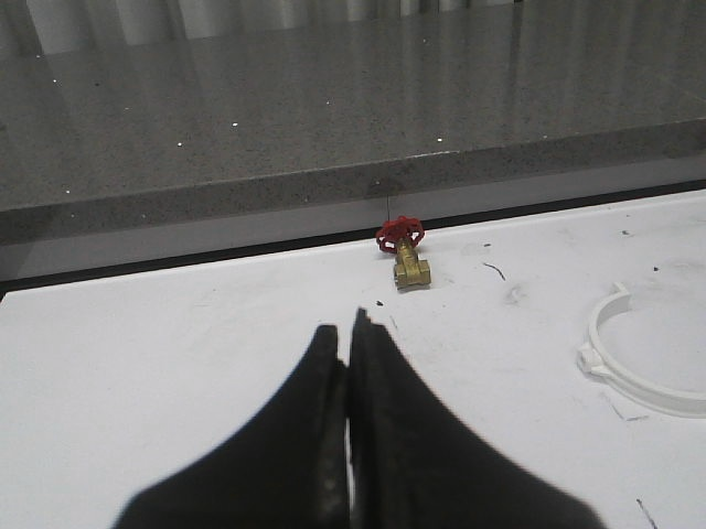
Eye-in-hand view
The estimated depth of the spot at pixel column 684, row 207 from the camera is 616 mm.
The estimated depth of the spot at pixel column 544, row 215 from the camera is 627 mm.
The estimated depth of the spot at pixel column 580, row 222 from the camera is 610 mm.
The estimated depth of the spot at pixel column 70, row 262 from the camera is 586 mm.
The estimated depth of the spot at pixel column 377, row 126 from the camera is 641 mm.
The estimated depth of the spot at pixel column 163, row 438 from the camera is 413 mm.
